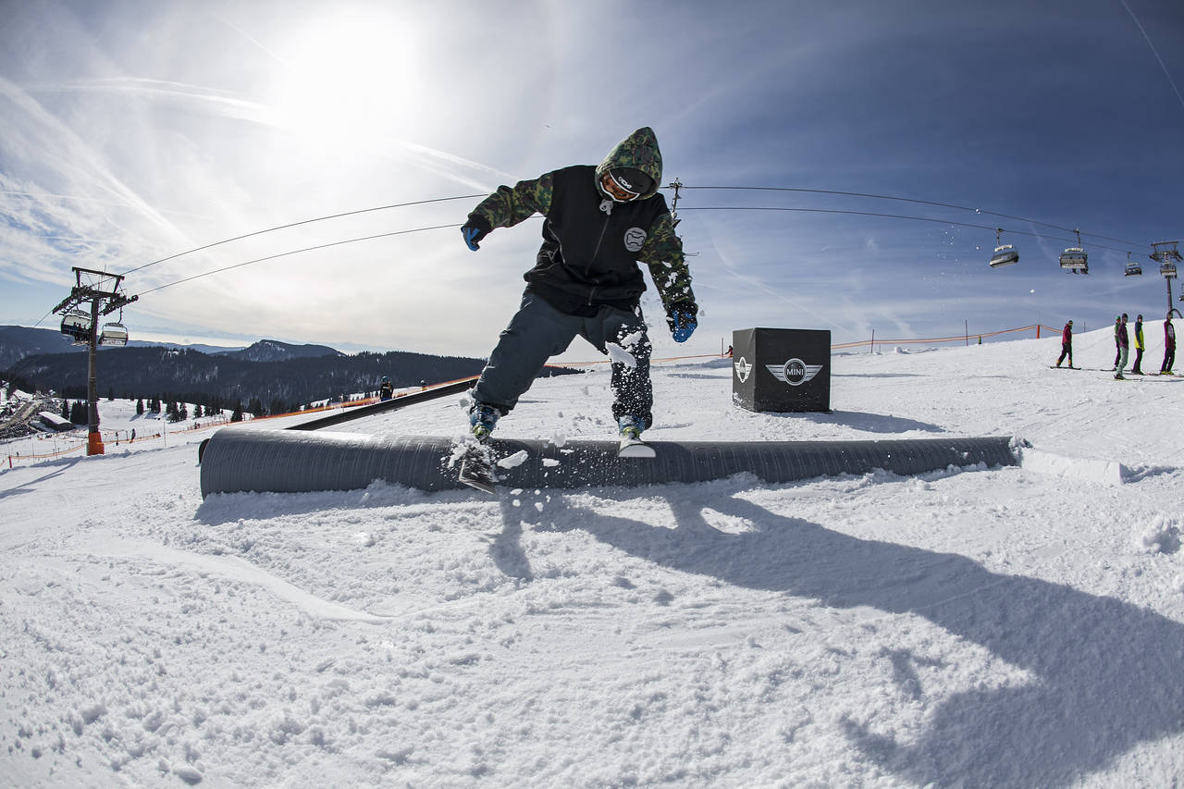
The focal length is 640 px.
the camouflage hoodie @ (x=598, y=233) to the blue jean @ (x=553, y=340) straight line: 0.57 metres
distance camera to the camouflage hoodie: 3.14 metres
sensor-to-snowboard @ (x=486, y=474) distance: 2.71 metres
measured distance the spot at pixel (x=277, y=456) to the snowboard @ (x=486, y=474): 1.01 metres
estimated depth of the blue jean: 3.16 metres
